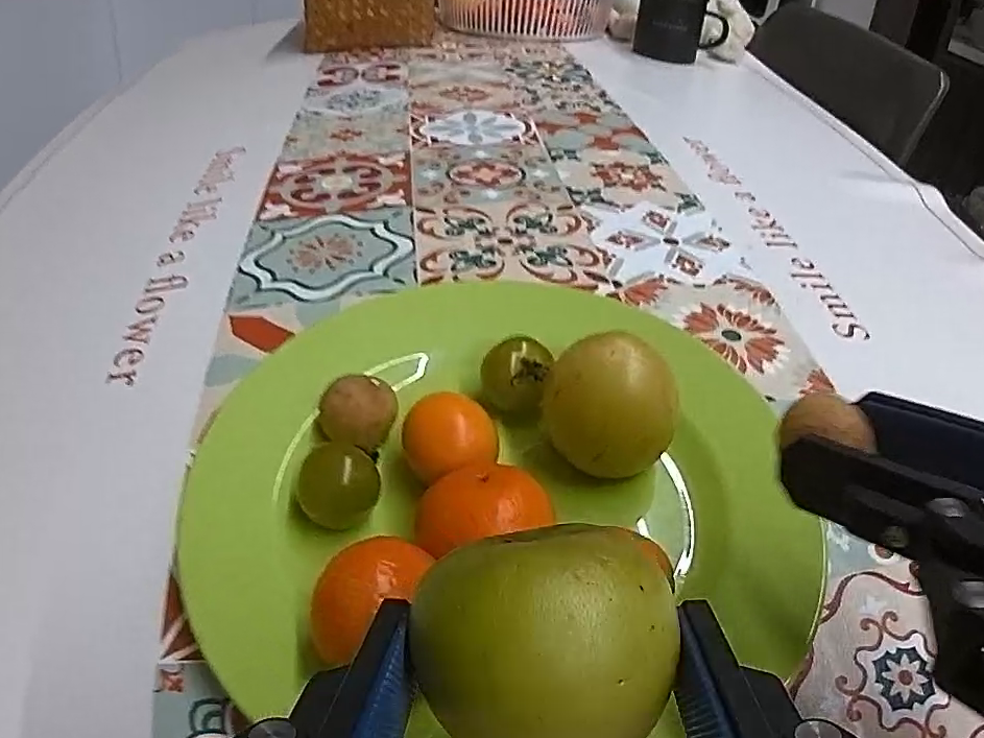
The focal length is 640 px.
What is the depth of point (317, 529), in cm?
20.3
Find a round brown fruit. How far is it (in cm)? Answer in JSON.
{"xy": [825, 423], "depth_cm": 14.1}
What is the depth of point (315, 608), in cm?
15.3
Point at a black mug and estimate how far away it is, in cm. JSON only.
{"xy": [671, 18], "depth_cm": 64.1}
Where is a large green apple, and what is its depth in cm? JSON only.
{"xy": [546, 650], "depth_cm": 9.3}
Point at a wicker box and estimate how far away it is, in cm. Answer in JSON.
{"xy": [369, 2], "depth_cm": 58.7}
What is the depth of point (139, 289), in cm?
29.5
